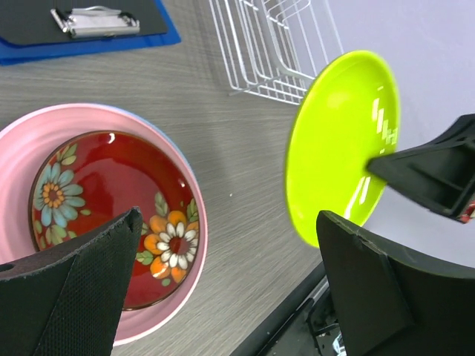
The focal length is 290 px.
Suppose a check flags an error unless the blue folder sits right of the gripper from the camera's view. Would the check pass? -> no
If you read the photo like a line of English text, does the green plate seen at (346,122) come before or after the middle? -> after
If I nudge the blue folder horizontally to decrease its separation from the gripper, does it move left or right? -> right
